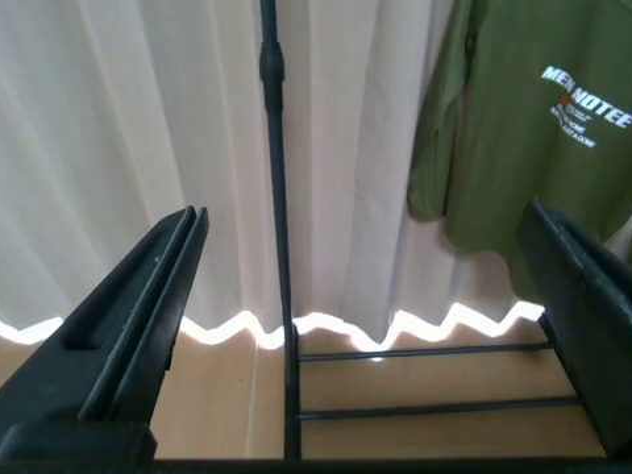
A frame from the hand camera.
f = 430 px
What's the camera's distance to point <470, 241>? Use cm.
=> About 88.3 centimeters.
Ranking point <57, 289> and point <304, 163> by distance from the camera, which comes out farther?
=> Point <57, 289>.
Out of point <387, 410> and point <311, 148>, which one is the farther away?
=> Point <387, 410>.
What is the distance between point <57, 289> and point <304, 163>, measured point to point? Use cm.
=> About 74.6 centimeters.
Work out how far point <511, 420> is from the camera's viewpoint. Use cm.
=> About 102.5 centimeters.
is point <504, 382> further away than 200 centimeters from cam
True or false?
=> False.
